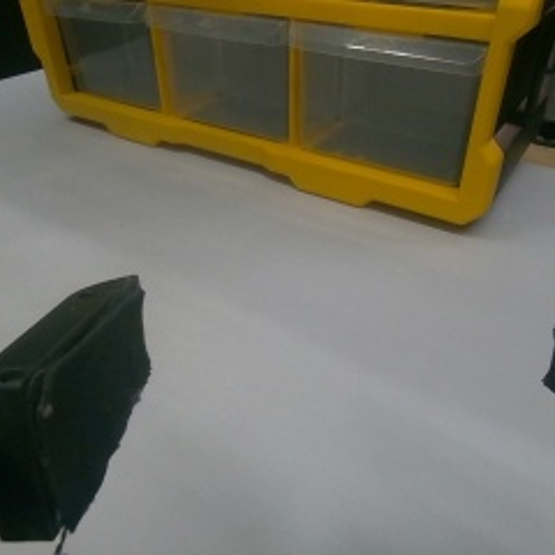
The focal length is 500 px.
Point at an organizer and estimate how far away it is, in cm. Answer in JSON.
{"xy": [375, 98], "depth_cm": 29.7}
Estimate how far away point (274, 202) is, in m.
0.336
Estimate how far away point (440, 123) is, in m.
0.282
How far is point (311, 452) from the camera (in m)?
0.183
